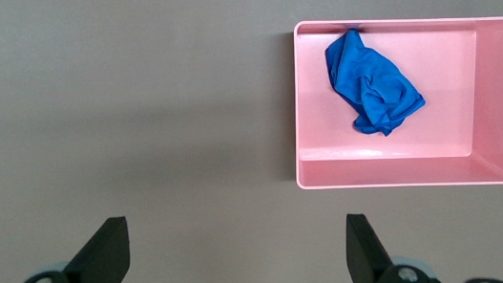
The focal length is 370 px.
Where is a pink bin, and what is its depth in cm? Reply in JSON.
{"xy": [462, 62], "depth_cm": 61.3}
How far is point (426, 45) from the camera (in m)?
0.610
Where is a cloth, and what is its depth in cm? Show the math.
Position in the image: (365, 76)
Opposite edges: (331, 44), (399, 125)
Apparent span = √((399 - 331)² + (125 - 44)²) = 106 px
Actual span ≈ 17.1 cm
Distance from the camera = focal length × actual span / apparent span = 370 × 17.1 / 106 = 59.7 cm
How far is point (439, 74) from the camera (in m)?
0.616
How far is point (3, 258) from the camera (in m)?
0.665
